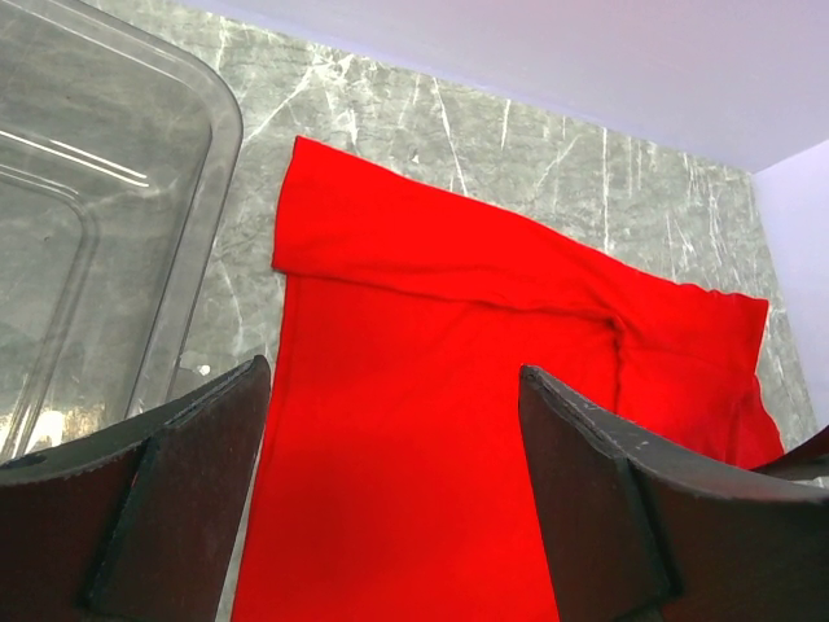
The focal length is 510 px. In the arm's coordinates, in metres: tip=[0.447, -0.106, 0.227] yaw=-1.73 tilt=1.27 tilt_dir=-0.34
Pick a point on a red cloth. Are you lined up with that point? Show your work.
Red cloth: at (393, 512)
Spot straight below the gripper: (242, 437)
Gap right in the picture ≈ 0.111 m
Gap up in the picture ≈ -0.045 m
Picture right, in the arm's axes = (cos(yaw), sin(yaw)) = (cos(-1.73), sin(-1.73)) = (-0.159, -0.987)
Picture up, in the arm's axes = (-sin(yaw), cos(yaw)) = (0.987, -0.159)
Move = gap right × picture right + gap up × picture up = 0.111 × (-0.159, -0.987) + (-0.045) × (0.987, -0.159) = (-0.062, -0.102) m
Target = tip + move = (0.447, -0.106) + (-0.062, -0.102) = (0.385, -0.208) m
Length of the move = √((-0.062)² + (-0.102)²) = 0.119 m
Lined up (within 0.02 m)? 0.119 ≥ 0.02, so no
